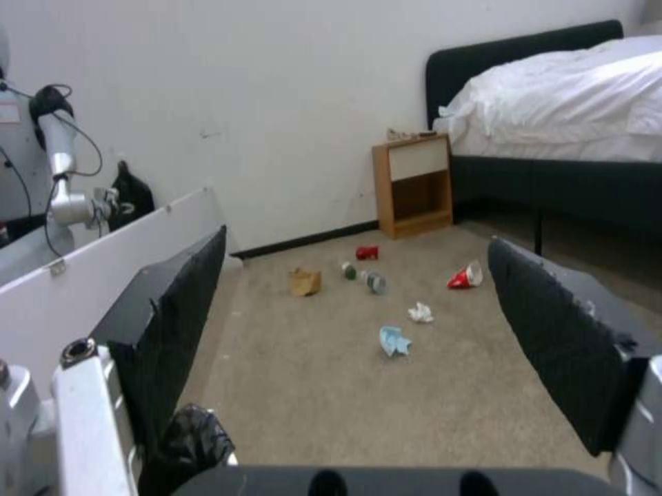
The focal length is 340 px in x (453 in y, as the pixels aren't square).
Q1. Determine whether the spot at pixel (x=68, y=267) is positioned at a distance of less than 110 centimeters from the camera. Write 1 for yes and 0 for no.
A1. 1

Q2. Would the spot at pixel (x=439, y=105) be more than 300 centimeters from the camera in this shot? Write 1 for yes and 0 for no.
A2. 0

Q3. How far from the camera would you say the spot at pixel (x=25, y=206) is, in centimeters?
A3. Roughly 126.0 centimeters.

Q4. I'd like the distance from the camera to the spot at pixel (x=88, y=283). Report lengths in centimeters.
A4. Roughly 76.6 centimeters.

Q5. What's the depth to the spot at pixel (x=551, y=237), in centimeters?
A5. Roughly 153.9 centimeters.

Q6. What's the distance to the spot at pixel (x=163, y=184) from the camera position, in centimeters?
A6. Roughly 211.3 centimeters.

